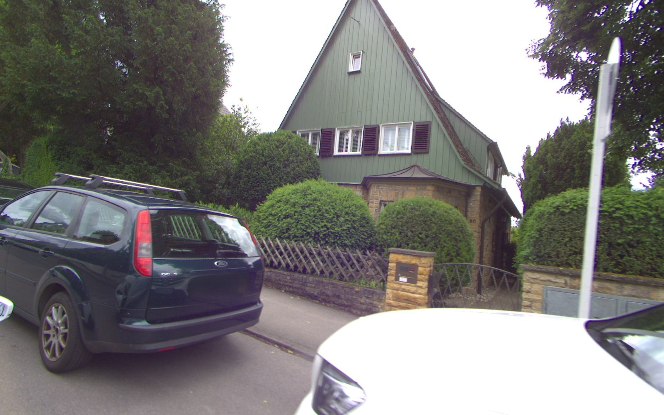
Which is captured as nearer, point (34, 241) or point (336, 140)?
point (34, 241)

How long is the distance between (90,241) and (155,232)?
5.02ft

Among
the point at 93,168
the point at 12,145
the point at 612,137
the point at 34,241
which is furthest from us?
the point at 12,145

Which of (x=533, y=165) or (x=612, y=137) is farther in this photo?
(x=533, y=165)

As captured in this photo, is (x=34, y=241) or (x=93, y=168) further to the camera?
(x=93, y=168)

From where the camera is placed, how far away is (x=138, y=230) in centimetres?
269

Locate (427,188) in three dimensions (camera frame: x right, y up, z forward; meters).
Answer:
(2.71, 0.79, 9.87)

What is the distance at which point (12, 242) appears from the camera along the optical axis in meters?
3.31

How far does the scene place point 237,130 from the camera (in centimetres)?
1487

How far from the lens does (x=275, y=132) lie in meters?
12.1

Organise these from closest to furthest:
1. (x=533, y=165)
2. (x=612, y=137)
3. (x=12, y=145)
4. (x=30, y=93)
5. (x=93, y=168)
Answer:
1. (x=612, y=137)
2. (x=30, y=93)
3. (x=93, y=168)
4. (x=533, y=165)
5. (x=12, y=145)

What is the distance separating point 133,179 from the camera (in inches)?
398

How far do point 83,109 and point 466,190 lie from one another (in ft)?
41.0

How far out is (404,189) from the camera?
1018 centimetres

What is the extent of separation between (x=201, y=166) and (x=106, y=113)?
3.39m

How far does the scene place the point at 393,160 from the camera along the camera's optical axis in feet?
39.0

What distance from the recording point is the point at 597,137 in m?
2.75

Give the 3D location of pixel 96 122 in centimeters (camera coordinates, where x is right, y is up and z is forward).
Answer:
(-837, 319, 1204)

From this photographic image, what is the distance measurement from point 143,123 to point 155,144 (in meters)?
0.73

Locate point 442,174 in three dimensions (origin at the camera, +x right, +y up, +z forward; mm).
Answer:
(3511, 1296, 10970)

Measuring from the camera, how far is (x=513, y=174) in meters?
17.5

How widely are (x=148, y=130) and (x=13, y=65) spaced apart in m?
3.33

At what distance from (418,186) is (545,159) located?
7.10m
